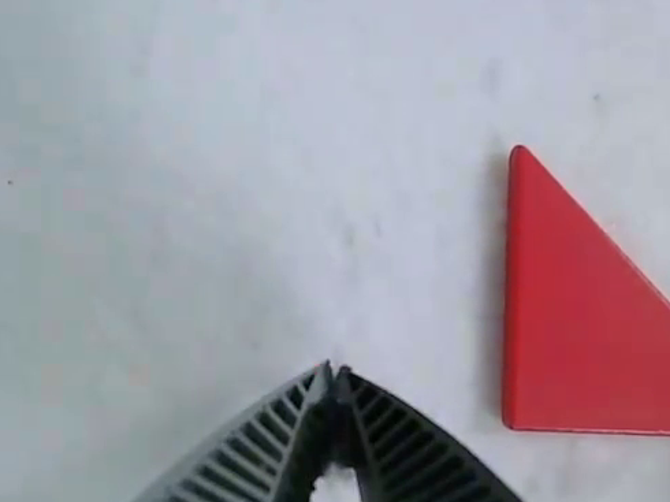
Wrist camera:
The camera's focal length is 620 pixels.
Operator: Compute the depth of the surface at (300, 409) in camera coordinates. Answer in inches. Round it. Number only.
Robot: 4
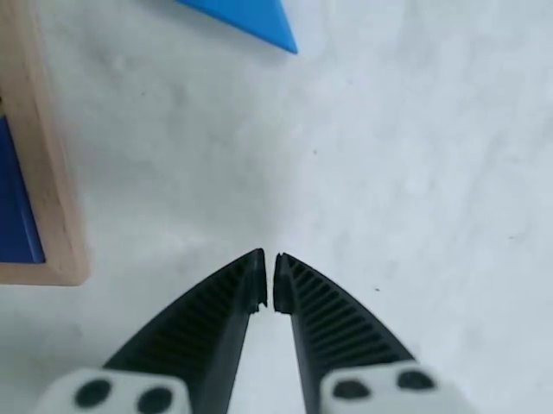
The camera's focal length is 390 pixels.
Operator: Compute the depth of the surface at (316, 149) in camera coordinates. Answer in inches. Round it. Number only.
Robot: 5
